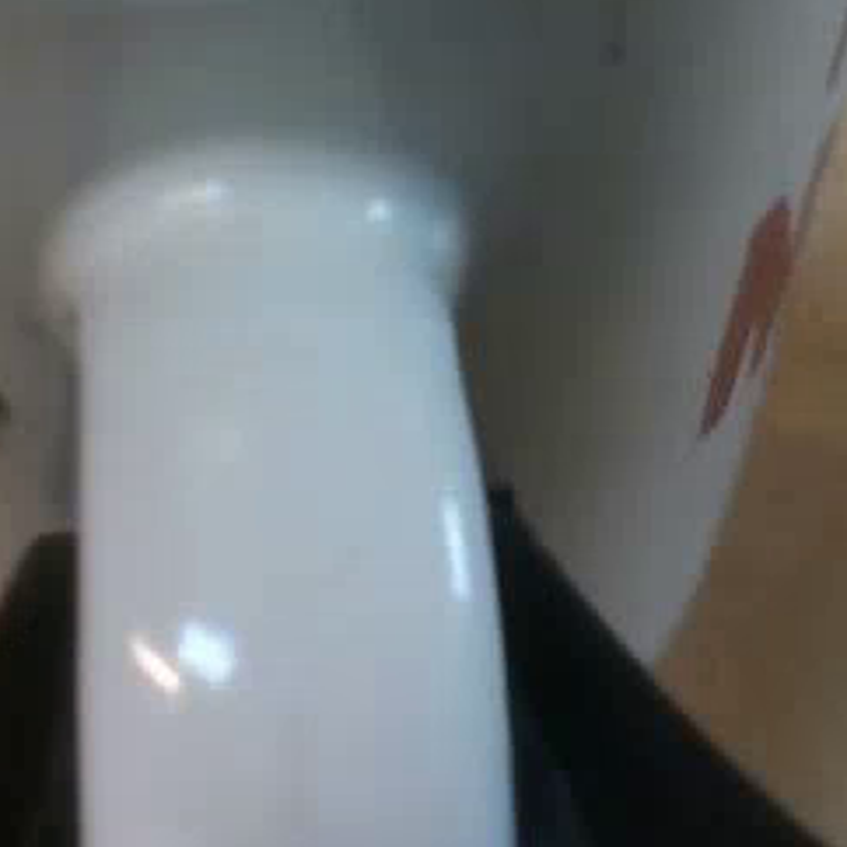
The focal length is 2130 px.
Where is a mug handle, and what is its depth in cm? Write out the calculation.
Pixel: (295, 715)
Edges: (82, 586), (491, 562)
Apparent size = sqrt((491 - 82)**2 + (586 - 562)**2) = 410 px
Real size ~ 1.7 cm
Distance = focal length * real size / apparent size = 2130 * 1.7 / 410 = 8.8 cm
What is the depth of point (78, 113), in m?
0.097
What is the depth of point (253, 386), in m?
0.091
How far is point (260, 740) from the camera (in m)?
0.080
